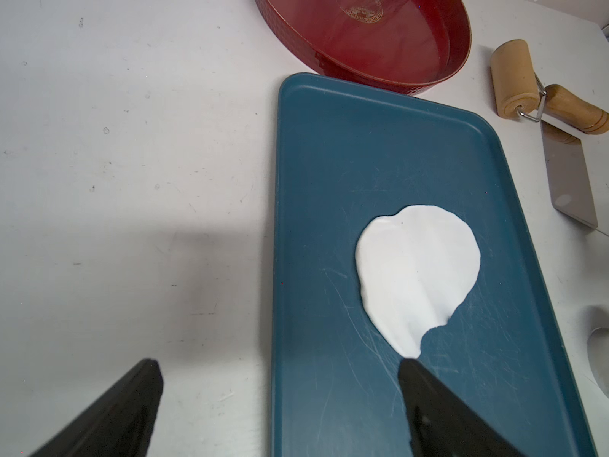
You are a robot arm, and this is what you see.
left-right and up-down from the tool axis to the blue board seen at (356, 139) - 7.5 cm to the right and 4.2 cm up
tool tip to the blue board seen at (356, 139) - 22.1 cm
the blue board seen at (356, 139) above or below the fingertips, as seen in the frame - above
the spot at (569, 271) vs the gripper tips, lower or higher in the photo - higher
